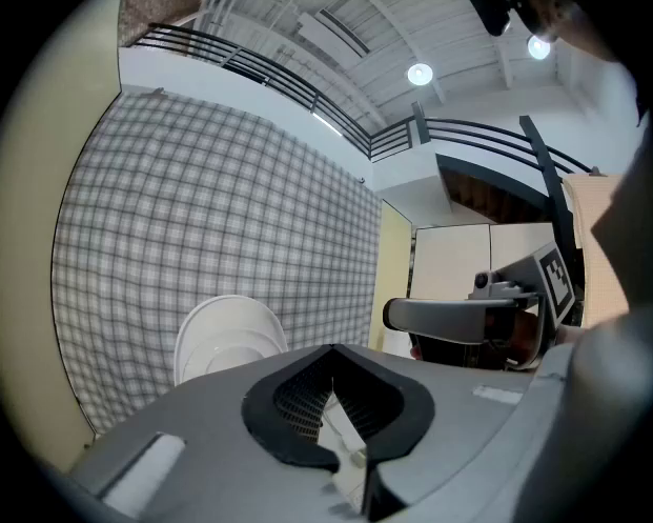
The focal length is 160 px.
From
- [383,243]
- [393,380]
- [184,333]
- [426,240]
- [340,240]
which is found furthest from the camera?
[426,240]

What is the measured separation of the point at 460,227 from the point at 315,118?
2.206m

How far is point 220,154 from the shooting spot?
51.5 centimetres

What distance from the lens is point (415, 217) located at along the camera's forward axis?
107.56 inches

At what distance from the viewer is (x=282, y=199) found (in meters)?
0.703

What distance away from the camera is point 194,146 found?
449 millimetres

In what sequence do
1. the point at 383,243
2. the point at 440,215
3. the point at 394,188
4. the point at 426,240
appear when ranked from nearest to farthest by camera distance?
the point at 383,243, the point at 426,240, the point at 394,188, the point at 440,215

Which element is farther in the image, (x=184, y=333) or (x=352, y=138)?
(x=352, y=138)

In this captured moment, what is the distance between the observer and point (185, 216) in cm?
46.3

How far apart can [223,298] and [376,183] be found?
8.295 ft

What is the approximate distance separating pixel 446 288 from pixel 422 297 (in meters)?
0.283

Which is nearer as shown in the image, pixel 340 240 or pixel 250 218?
pixel 250 218

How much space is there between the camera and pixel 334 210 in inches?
36.71

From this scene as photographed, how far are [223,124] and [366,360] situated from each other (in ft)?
3.045

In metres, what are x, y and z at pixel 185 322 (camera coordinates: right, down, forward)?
(-0.366, 0.160, 0.318)

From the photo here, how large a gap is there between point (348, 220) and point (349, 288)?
1.482 ft

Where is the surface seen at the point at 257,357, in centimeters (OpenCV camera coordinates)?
(-22.7, 31.6, 45.3)

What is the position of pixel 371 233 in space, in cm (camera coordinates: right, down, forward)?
(34.9, -21.9, 118.8)

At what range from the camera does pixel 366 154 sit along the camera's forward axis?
2.463m

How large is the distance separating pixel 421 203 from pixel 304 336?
259.5cm

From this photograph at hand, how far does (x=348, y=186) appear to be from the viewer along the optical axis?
101.0 cm

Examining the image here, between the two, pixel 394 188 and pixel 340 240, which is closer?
pixel 340 240

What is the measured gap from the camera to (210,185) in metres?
0.508
